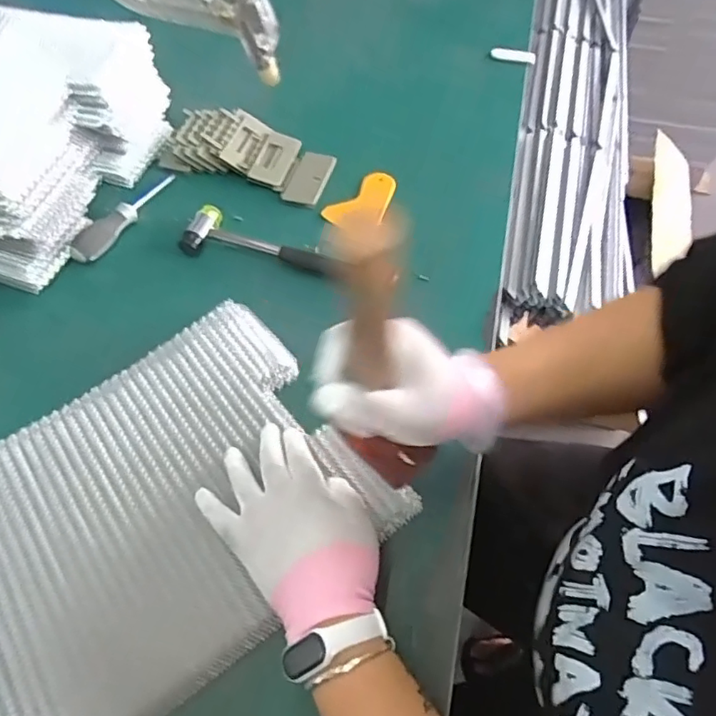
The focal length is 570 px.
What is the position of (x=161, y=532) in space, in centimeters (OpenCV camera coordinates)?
(-16.0, 14.3, 46.4)

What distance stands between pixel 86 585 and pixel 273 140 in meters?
0.543

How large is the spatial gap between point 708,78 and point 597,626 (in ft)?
5.553

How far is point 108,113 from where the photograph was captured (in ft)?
2.158

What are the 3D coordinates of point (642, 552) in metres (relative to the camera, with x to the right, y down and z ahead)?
(0.152, 0.104, 0.296)

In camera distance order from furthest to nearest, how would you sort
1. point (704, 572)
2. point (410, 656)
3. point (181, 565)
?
point (181, 565)
point (410, 656)
point (704, 572)

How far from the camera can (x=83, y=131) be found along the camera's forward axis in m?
0.661

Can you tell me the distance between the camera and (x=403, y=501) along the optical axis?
0.476 m

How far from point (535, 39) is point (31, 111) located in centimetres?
86.0

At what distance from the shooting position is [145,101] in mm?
703

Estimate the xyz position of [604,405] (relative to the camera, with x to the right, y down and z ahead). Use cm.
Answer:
(18.5, 3.6, 41.8)

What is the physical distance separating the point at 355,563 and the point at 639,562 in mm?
184

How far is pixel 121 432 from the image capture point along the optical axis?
516 mm

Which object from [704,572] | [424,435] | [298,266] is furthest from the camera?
[298,266]

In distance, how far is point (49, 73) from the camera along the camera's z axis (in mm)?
617

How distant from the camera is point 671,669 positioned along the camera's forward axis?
10.36 inches

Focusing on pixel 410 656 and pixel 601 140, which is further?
pixel 601 140

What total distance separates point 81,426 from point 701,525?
490 mm

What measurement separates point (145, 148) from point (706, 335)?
65.3 centimetres

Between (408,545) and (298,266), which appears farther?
(298,266)

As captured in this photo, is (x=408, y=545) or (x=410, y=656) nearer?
(x=410, y=656)

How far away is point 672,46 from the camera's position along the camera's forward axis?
1.427 m

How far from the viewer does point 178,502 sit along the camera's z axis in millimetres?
479
